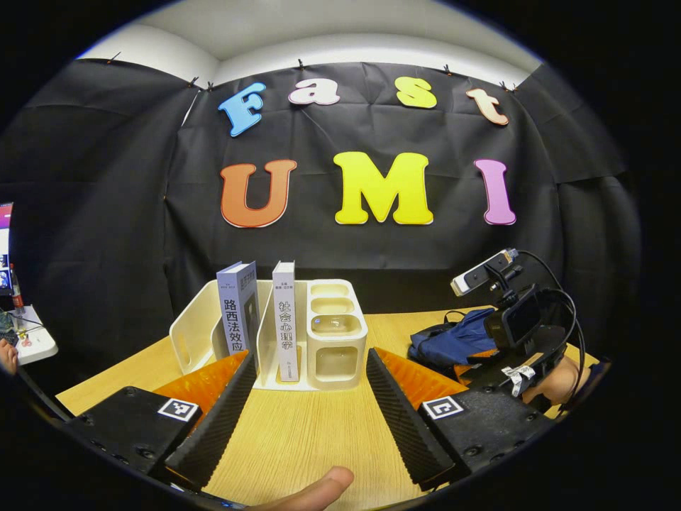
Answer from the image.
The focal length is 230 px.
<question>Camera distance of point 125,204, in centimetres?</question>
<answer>55.0 cm</answer>
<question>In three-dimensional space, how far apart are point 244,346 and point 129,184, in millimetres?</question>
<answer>869 mm</answer>
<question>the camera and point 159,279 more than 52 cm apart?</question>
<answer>yes</answer>
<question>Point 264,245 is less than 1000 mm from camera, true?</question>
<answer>yes</answer>
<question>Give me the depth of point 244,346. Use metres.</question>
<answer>0.334 m</answer>
